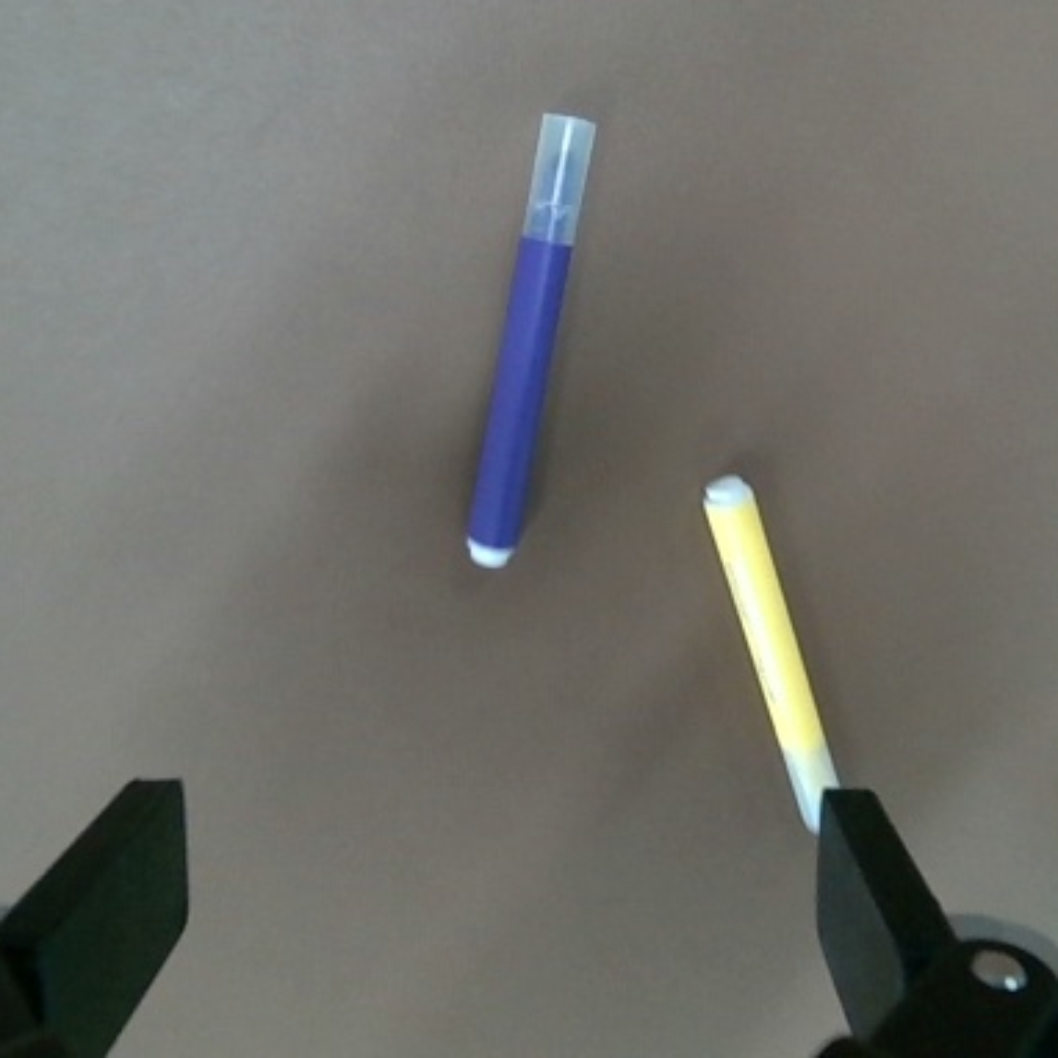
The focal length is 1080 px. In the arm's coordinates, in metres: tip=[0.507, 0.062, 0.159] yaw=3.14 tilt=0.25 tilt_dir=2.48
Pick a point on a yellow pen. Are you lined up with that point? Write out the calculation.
Yellow pen: at (735, 516)
Going straight down, the gripper lands at: (429, 487)
Error right in the picture ≈ 0.093 m
Error up in the picture ≈ -0.015 m
Picture right, in the arm's axes = (cos(yaw), sin(yaw)) = (cos(3.14), sin(3.14)) = (-1.000, 0.002)
Picture up, in the arm's axes = (-sin(yaw), cos(yaw)) = (-0.002, -1.000)
Move = error right × picture right + error up × picture up = 0.093 × (-1.000, 0.002) + (-0.015) × (-0.002, -1.000) = (-0.093, 0.015) m
Goal = tip + move = (0.507, 0.062) + (-0.093, 0.015) = (0.414, 0.077) m
Length of the move = √((-0.093)² + 0.015²) = 0.094 m
Lined up (within 0.02 m)? 0.094 ≥ 0.02, so no
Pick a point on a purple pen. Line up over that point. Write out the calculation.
Purple pen: at (560, 159)
Going straight down, the gripper lands at: (429, 487)
Error right in the picture ≈ 0.043 m
Error up in the picture ≈ 0.095 m
Picture right, in the arm's axes = (cos(yaw), sin(yaw)) = (cos(3.14), sin(3.14)) = (-1.000, 0.002)
Picture up, in the arm's axes = (-sin(yaw), cos(yaw)) = (-0.002, -1.000)
Move = error right × picture right + error up × picture up = 0.043 × (-1.000, 0.002) + 0.095 × (-0.002, -1.000) = (-0.043, -0.095) m
Goal = tip + move = (0.507, 0.062) + (-0.043, -0.095) = (0.464, -0.033) m
Length of the move = √((-0.043)² + (-0.095)²) = 0.104 m
Lined up to begin with (within 0.02 m)? 0.104 ≥ 0.02, so no
